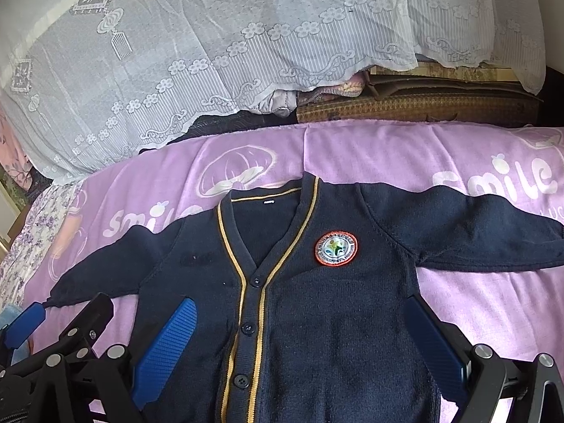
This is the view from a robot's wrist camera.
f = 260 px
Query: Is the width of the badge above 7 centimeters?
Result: no
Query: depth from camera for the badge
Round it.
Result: 30 centimeters
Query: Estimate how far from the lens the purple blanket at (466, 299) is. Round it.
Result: 22 centimeters
